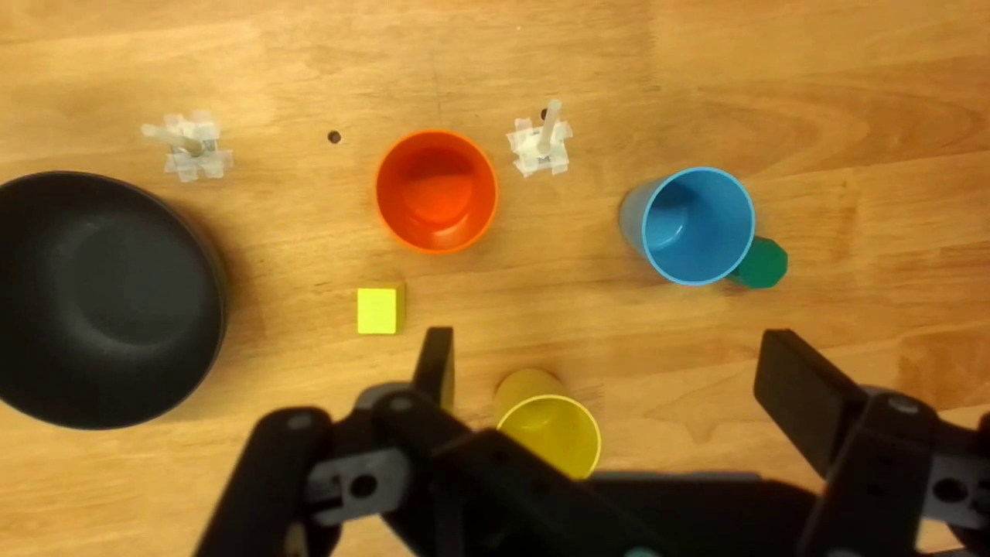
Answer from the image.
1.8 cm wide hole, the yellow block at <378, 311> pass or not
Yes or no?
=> no
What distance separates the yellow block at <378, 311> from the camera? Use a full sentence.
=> From the viewpoint of this photo, the yellow block at <378, 311> is 42.1 cm away.
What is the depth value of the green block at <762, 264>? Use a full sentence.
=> Looking through the camera, the green block at <762, 264> is about 43.3 cm away.
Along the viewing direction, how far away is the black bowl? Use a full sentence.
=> The black bowl sits 42.4 cm from the camera.
